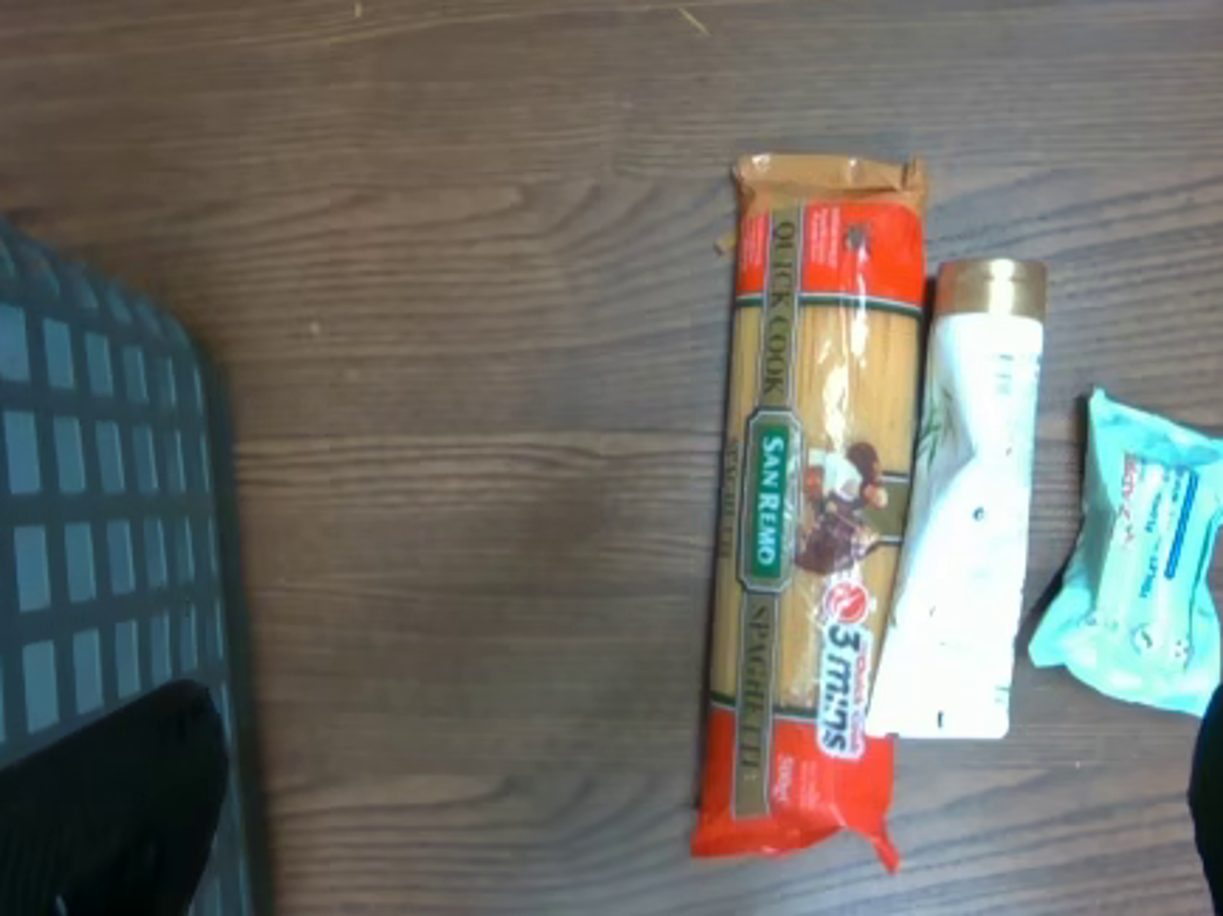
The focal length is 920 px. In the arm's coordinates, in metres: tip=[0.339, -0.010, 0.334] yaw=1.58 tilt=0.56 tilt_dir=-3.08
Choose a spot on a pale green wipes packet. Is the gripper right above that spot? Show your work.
Pale green wipes packet: pixel (1131, 632)
Where the gripper would land: (713, 556)
Gap right in the image ≈ 0.182 m
Gap up in the image ≈ -0.030 m
Image right, in the arm's axes = (cos(yaw), sin(yaw)) = (cos(1.58), sin(1.58)) = (-0.009, 1.000)
Image up, in the arm's axes = (-sin(yaw), cos(yaw)) = (-1.000, -0.009)
Move = gap right × image right + gap up × image up = 0.182 × (-0.009, 1.000) + (-0.030) × (-1.000, -0.009) = (0.028, 0.182) m
Goal = tip + move = (0.339, -0.010) + (0.028, 0.182) = (0.367, 0.172) m
Distance to move = √(0.028² + 0.182²) = 0.184 m
Lined up (within 0.02 m)? 0.184 ≥ 0.02, so no
